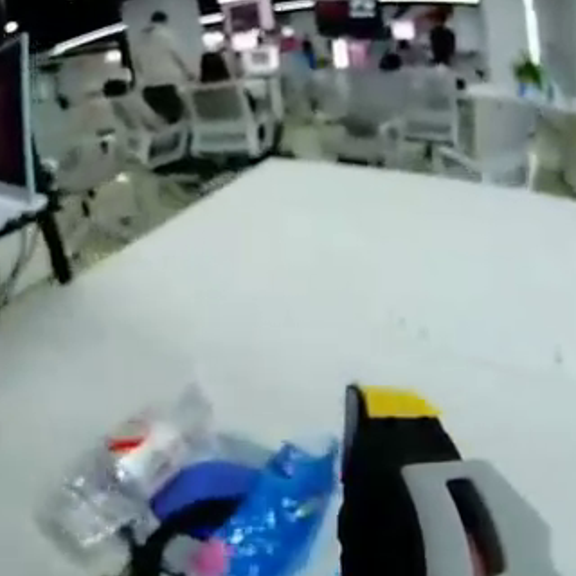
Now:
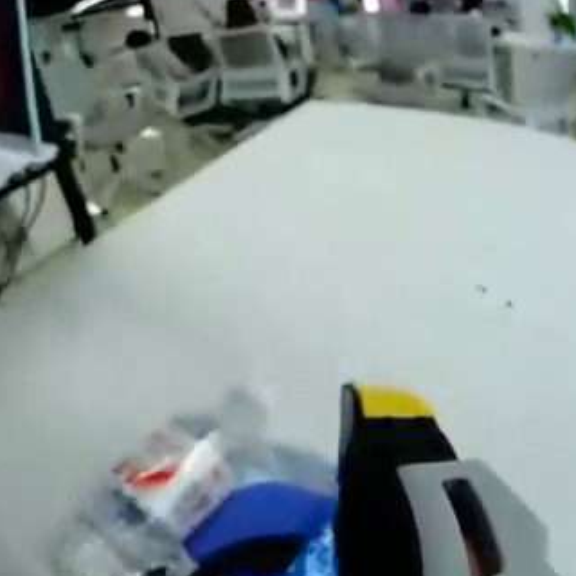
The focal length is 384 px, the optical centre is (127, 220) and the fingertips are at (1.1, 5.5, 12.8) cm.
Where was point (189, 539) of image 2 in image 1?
[154, 500]
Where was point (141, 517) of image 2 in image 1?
[118, 485]
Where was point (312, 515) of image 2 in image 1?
[251, 484]
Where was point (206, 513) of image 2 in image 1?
[167, 480]
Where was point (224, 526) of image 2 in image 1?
[182, 491]
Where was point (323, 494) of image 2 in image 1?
[259, 469]
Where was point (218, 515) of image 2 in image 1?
[176, 483]
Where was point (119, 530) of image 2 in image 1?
[102, 494]
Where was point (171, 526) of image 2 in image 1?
[143, 488]
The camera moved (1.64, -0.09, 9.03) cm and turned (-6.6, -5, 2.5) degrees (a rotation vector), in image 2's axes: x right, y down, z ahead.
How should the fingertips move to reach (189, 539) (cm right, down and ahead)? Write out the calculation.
In image 1: (154, 500)
Lens distortion: too large to triangulate
Depth by eye ≈ 16.7 cm
Right of the camera ≈ 3.7 cm
Down from the camera ≈ 19.0 cm
Offset = (right, down, depth) − fingertips = (3.7, 19.0, 16.7) − (1.1, 5.5, 12.8) = (2.6, 13.5, 3.9) cm
Is that point where the fingertips would close? no
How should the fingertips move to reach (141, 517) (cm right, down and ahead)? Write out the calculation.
In image 1: (118, 485)
Lens distortion: too large to triangulate
Depth by eye ≈ 18.9 cm
Right of the camera ≈ 0.9 cm
Down from the camera ≈ 18.9 cm
Offset = (right, down, depth) − fingertips = (0.9, 18.9, 18.9) − (1.1, 5.5, 12.8) = (-0.2, 13.4, 6.1) cm
Is that point where the fingertips would close? no
